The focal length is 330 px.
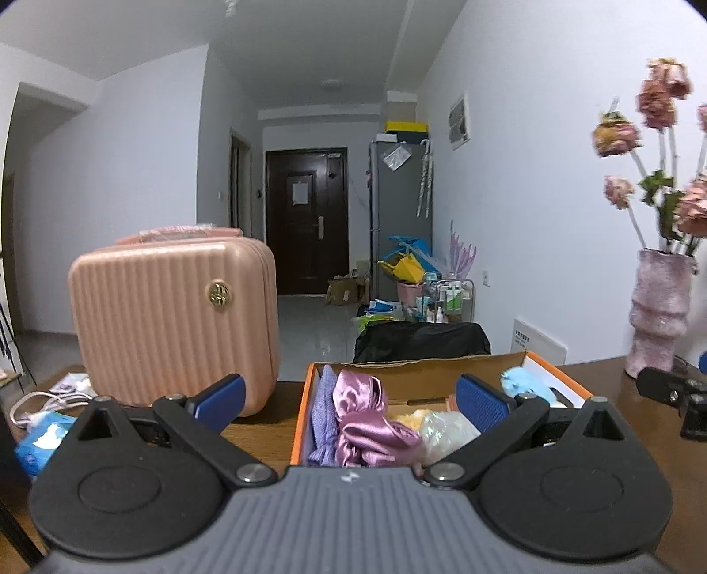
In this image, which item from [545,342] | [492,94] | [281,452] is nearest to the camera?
[281,452]

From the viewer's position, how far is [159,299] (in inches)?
14.01

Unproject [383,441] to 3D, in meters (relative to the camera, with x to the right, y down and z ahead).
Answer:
(0.025, 0.115, 0.243)

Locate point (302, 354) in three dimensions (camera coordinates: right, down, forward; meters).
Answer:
(-0.406, 0.482, 2.656)

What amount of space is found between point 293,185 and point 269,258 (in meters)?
4.353

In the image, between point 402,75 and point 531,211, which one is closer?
point 531,211

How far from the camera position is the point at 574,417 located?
0.080 meters

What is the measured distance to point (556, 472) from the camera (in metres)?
0.051

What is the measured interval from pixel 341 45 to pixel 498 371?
3088 millimetres

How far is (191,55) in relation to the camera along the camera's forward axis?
2062mm

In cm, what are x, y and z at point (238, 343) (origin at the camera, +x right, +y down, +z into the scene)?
(-13.4, 5.7, 37.2)

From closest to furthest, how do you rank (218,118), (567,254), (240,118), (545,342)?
(567,254)
(545,342)
(218,118)
(240,118)

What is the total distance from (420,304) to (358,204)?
2.622 meters

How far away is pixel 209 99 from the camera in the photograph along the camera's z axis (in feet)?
7.629

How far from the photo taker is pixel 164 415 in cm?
7.8

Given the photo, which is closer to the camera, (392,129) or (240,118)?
(392,129)

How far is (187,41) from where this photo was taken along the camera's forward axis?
1928mm

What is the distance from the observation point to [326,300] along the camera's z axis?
14.315 ft

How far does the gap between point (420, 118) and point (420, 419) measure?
3461 mm

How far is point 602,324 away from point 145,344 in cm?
114.7

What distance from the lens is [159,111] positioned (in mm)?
2154

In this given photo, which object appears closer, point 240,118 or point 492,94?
point 492,94

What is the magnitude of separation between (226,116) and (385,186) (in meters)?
1.783
